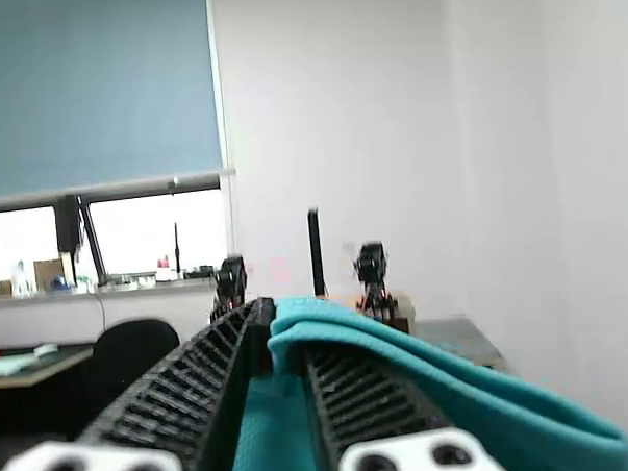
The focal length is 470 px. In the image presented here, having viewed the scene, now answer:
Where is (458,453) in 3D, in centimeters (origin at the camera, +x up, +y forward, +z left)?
(-3.4, 7.5, -2.2)

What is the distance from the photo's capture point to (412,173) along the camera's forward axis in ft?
6.208

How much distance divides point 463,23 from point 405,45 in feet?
0.730

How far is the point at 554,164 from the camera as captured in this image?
1.607m

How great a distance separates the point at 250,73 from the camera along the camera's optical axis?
77.53 inches

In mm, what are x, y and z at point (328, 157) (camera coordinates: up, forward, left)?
(318, 1935, -59)

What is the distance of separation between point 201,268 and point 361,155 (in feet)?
2.913

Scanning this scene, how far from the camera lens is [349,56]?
75.27 inches

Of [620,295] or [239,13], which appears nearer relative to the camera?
[620,295]

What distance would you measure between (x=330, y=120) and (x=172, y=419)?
1915 millimetres

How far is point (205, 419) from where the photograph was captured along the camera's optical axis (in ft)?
0.282

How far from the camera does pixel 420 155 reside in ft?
6.189

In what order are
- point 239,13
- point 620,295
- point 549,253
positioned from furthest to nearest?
point 239,13
point 549,253
point 620,295

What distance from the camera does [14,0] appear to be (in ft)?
6.876

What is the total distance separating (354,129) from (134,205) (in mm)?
1088

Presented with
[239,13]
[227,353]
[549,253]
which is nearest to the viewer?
[227,353]

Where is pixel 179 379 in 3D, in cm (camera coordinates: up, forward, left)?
(-2.9, 9.6, 2.7)

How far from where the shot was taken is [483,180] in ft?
5.822

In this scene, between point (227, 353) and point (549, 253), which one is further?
point (549, 253)

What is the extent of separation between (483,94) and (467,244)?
0.557 m

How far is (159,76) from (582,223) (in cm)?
170.4

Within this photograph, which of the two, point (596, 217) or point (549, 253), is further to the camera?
point (549, 253)

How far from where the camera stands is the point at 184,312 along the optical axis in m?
2.094
